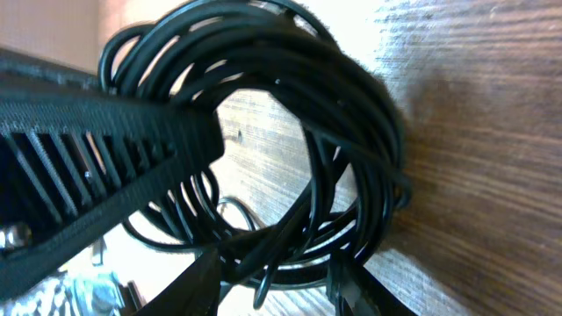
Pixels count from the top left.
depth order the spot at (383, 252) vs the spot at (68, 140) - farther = spot at (383, 252)
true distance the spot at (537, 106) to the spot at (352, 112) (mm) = 46
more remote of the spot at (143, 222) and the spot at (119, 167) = spot at (143, 222)
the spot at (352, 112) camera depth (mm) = 82
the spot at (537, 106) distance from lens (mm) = 73
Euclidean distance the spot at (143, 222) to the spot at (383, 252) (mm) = 330
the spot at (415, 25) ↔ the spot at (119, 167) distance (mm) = 106
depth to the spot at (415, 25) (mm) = 96
